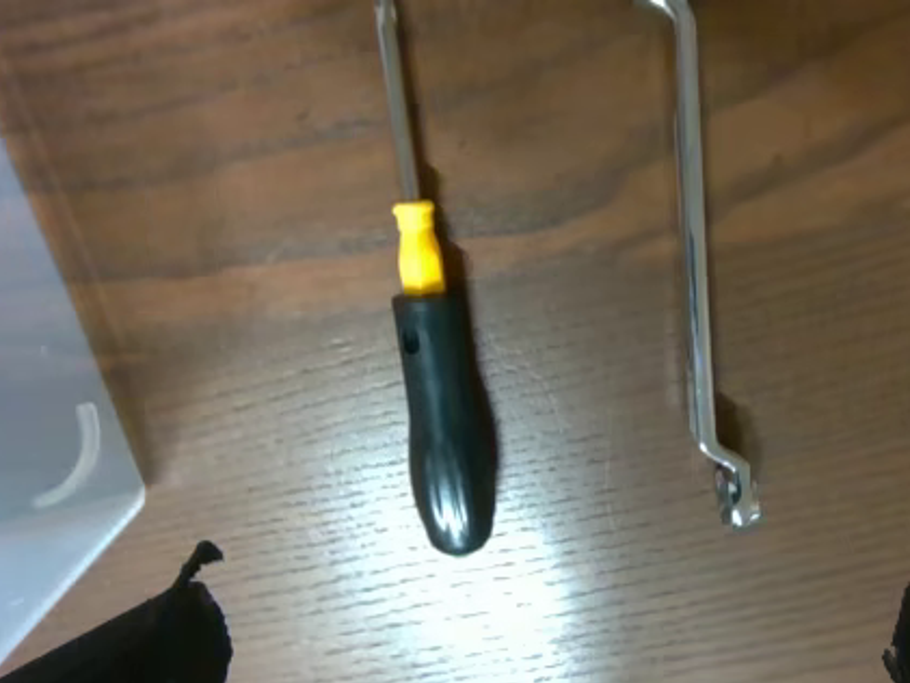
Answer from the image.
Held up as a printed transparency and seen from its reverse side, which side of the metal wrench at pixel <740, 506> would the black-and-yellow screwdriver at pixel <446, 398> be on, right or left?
right
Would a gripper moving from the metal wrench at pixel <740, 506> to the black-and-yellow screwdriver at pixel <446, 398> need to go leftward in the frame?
yes
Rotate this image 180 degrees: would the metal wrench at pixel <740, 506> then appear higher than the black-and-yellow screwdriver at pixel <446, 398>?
yes
